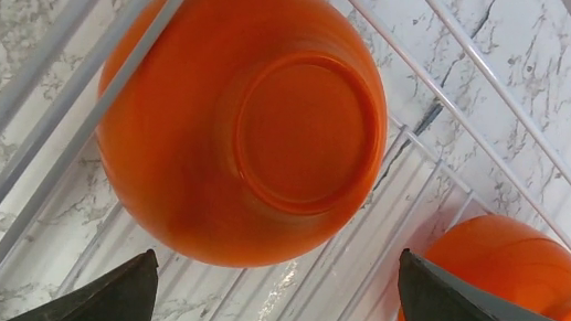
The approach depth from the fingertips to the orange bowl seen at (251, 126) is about 1.4cm.
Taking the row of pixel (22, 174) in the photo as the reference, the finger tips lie below it.
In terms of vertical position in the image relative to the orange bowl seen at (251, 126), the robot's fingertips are further down.
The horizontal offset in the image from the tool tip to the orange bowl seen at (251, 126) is 0.6cm to the left.
